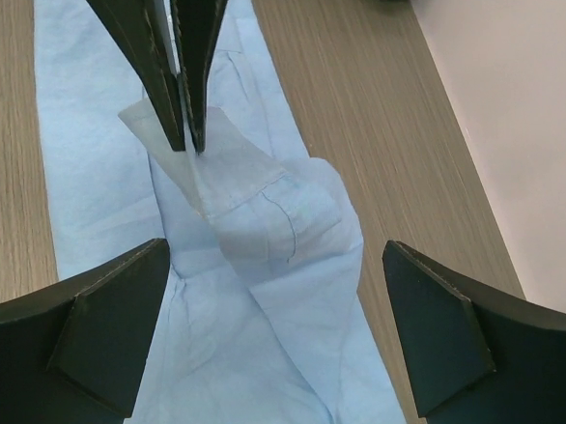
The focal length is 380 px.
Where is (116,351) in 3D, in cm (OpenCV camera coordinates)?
(-4.6, 3.9, 10.5)

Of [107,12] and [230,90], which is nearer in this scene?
[107,12]

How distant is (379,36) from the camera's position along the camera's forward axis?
556 mm

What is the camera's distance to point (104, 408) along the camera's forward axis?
0.323ft

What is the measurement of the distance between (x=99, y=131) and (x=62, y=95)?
50 mm

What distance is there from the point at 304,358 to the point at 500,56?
46.4cm

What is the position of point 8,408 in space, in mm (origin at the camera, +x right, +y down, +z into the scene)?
(-49, 35, 67)

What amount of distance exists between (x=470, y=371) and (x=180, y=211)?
0.984ft

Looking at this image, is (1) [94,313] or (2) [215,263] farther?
(2) [215,263]

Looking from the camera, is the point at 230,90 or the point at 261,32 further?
the point at 261,32

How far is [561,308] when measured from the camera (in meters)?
0.476

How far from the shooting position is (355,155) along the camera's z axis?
18.29 inches

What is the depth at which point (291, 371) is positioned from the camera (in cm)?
33.9

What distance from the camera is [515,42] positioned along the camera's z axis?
0.482 meters

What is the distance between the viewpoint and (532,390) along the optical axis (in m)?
0.064

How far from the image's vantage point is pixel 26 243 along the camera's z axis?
0.993 ft

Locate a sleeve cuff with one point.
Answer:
(246, 182)

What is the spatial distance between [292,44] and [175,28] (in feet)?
1.340
